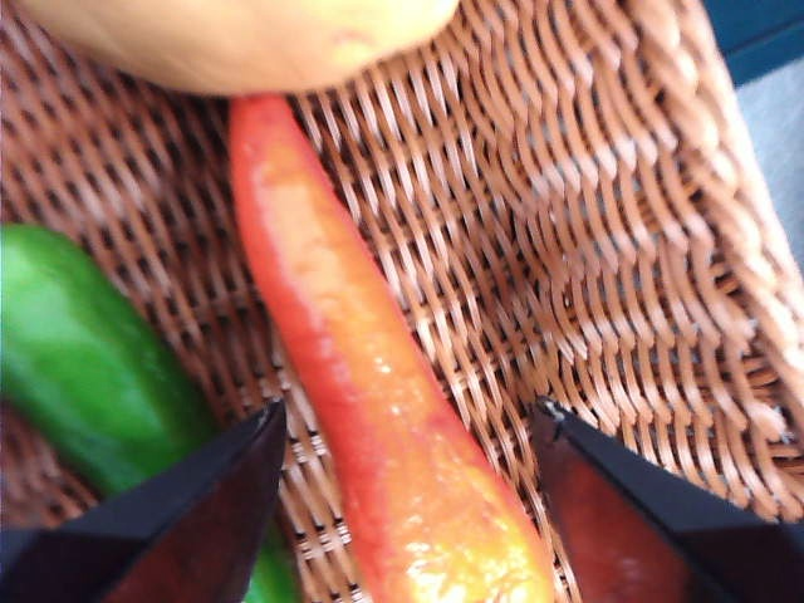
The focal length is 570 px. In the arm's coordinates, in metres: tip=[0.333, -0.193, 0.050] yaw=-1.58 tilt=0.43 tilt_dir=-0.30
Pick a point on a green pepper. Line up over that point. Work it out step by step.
Green pepper: pixel (91, 376)
Going straight down, the gripper lands at: (410, 417)
Error right in the image ≈ -0.068 m
Error up in the image ≈ 0.011 m
Image right, in the arm's axes = (cos(yaw), sin(yaw)) = (cos(-1.58), sin(-1.58)) = (-0.009, -1.000)
Image up, in the arm's axes = (-sin(yaw), cos(yaw)) = (1.000, -0.009)
Move = error right × image right + error up × image up = -0.068 × (-0.009, -1.000) + 0.011 × (1.000, -0.009) = (0.012, 0.068) m
Target = tip + move = (0.333, -0.193) + (0.012, 0.068) = (0.345, -0.125) m
Length of the move = √(0.012² + 0.068²) = 0.069 m
Lined up before the move (within 0.02 m)? 0.069 ≥ 0.02, so no
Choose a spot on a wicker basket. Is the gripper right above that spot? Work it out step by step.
Wicker basket: pixel (545, 175)
Going straight down, the gripper lands at: (410, 417)
Error right in the image ≈ 0.036 m
Error up in the image ≈ 0.060 m
Image right, in the arm's axes = (cos(yaw), sin(yaw)) = (cos(-1.58), sin(-1.58)) = (-0.009, -1.000)
Image up, in the arm's axes = (-sin(yaw), cos(yaw)) = (1.000, -0.009)
Move = error right × image right + error up × image up = 0.036 × (-0.009, -1.000) + 0.060 × (1.000, -0.009) = (0.060, -0.037) m
Target = tip + move = (0.333, -0.193) + (0.060, -0.037) = (0.393, -0.230) m
Length of the move = √(0.060² + (-0.037)²) = 0.070 m
Lined up (within 0.02 m)? 0.070 ≥ 0.02, so no
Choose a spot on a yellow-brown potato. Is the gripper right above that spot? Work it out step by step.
Yellow-brown potato: pixel (207, 47)
Going straight down, the gripper lands at: (410, 417)
Error right in the image ≈ -0.043 m
Error up in the image ≈ 0.076 m
Image right, in the arm's axes = (cos(yaw), sin(yaw)) = (cos(-1.58), sin(-1.58)) = (-0.009, -1.000)
Image up, in the arm's axes = (-sin(yaw), cos(yaw)) = (1.000, -0.009)
Move = error right × image right + error up × image up = -0.043 × (-0.009, -1.000) + 0.076 × (1.000, -0.009) = (0.076, 0.042) m
Target = tip + move = (0.333, -0.193) + (0.076, 0.042) = (0.409, -0.151) m
Length of the move = √(0.076² + 0.042²) = 0.087 m
Lined up (within 0.02 m)? 0.087 ≥ 0.02, so no
